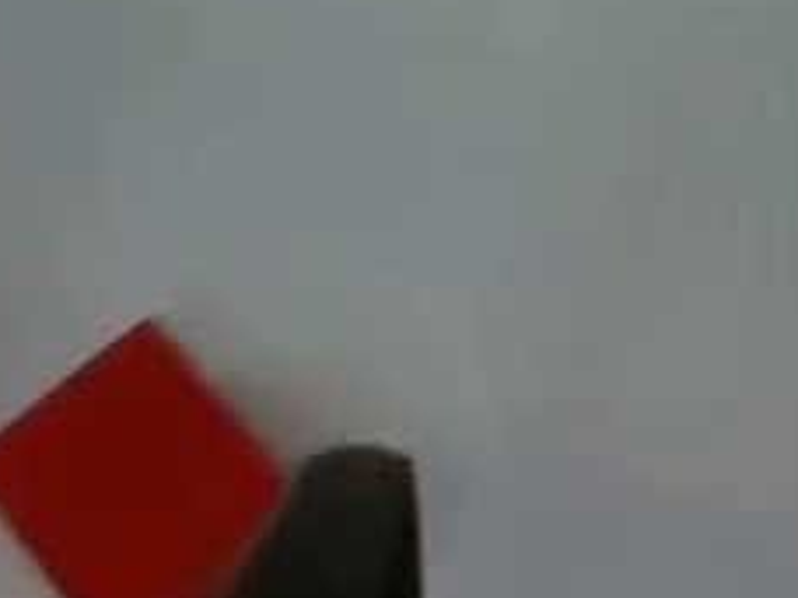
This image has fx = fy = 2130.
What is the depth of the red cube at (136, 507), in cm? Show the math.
True span ≈ 4.6 cm
Endpoints: (51, 575), (243, 423)
Span in pixels = √((243 - 51)² + (575 - 423)²) = 245 px
Depth = focal length × true span / span in pixels = 2130 × 4.6 / 245 = 40.0 cm
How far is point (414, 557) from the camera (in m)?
0.10
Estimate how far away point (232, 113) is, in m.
0.52
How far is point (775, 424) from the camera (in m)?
0.47
